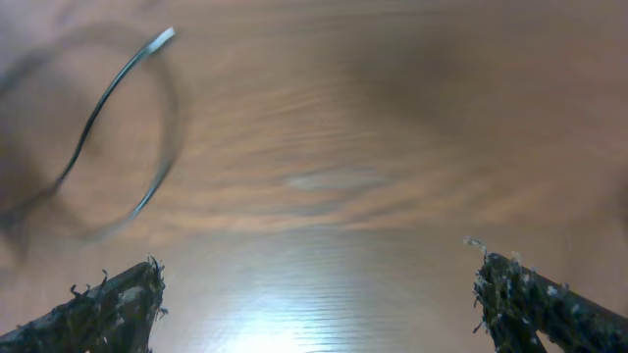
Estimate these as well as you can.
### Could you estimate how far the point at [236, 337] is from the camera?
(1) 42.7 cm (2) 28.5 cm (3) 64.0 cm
(2) 28.5 cm

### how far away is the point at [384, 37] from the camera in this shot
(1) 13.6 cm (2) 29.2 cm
(2) 29.2 cm

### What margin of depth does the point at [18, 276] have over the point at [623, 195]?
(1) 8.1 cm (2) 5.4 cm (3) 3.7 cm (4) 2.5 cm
(1) 8.1 cm

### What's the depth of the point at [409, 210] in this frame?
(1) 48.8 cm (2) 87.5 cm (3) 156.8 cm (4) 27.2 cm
(4) 27.2 cm

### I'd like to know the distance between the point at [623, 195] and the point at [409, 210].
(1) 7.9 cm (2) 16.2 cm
(2) 16.2 cm

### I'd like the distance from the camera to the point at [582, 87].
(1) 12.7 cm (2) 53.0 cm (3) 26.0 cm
(3) 26.0 cm

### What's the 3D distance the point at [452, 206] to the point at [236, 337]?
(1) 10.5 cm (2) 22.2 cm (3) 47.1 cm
(2) 22.2 cm

